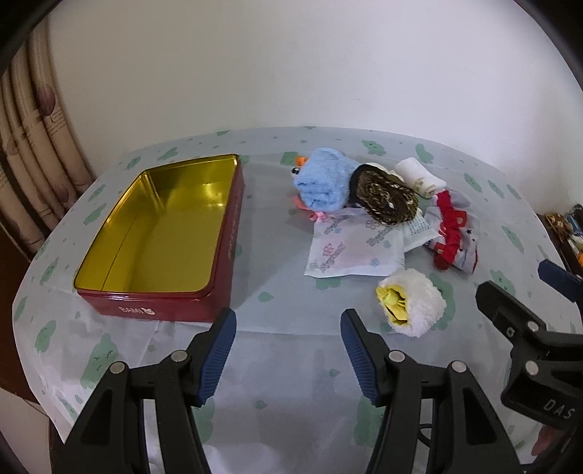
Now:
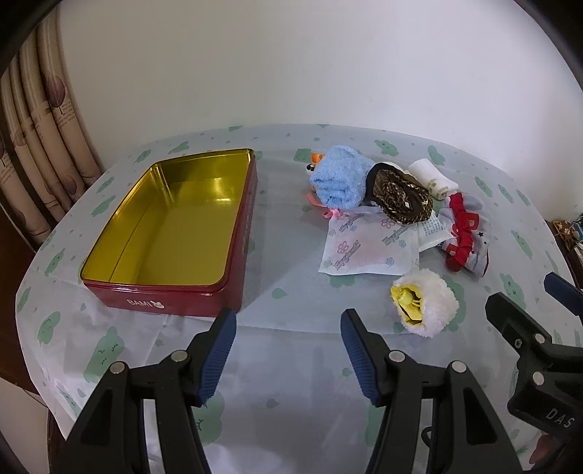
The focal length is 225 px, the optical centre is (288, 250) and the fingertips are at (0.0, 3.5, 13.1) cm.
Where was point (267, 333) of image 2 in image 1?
[254, 336]
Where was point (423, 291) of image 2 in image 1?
[407, 291]
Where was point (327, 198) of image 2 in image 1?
[312, 201]
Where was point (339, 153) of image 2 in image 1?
[323, 155]
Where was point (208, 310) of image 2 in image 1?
[196, 315]
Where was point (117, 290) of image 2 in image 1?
[109, 298]
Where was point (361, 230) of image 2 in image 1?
[346, 232]
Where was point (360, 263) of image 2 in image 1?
[345, 264]
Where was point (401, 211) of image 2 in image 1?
[386, 212]
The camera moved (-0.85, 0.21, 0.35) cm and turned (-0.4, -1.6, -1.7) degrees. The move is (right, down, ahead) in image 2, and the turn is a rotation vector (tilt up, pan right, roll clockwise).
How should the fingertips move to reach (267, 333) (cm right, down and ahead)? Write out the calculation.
Same point in image 1: (254, 336)
Lens distortion: small
Without the rotation = (254, 336) rotated by (0.4, 1.6, 1.7) degrees = (258, 333)
Disparity in x = 258 - 267 = -9 px, too small to triangulate
Estimated depth ~ 18.1 cm
Right of the camera ~ -1.7 cm
Down from the camera ~ 7.0 cm
Offset = (right, down, depth) - fingertips = (-1.7, 7.0, 18.1) - (0.0, 3.5, 13.1) = (-1.7, 3.5, 5.0) cm
Is that point where the fingertips would close? no
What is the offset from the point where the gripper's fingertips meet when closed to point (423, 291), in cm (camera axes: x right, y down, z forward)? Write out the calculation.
Same point in image 1: (407, 291)
Lens distortion: too large to triangulate
Estimated depth ~ 15.0 cm
Right of the camera ~ 10.5 cm
Down from the camera ~ 3.2 cm
Offset = (right, down, depth) - fingertips = (10.5, 3.2, 15.0) - (0.0, 3.5, 13.1) = (10.5, -0.3, 1.9) cm
Is that point where the fingertips would close? no
